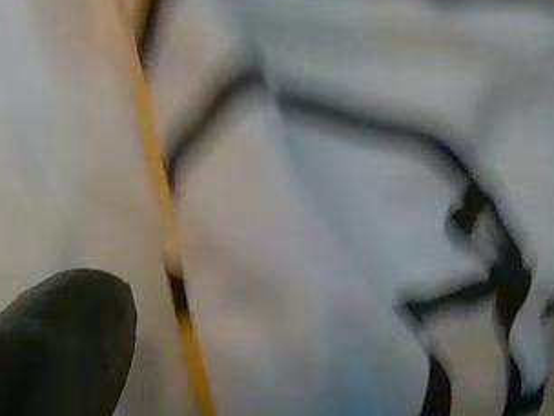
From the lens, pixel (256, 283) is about 0.116 m away.
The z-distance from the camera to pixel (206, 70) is 0.121 m.
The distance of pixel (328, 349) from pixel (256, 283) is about 0.015 m.
